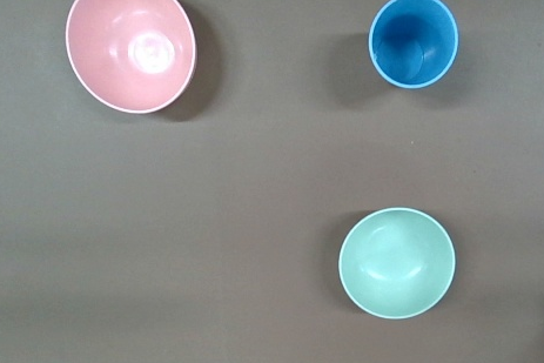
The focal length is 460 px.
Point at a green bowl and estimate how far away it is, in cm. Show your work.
Position in the image: (396, 254)
Edge pixels: (356, 303), (438, 222)
Apparent span = √((438 − 356)² + (303 − 222)²) = 115 px
True span ≈ 13.8 cm
Distance = focal length × true span / apparent span = 460 × 13.8 / 115 = 55.2 cm
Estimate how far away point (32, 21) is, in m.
0.514
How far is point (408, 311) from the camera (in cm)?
55.1
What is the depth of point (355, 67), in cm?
52.5
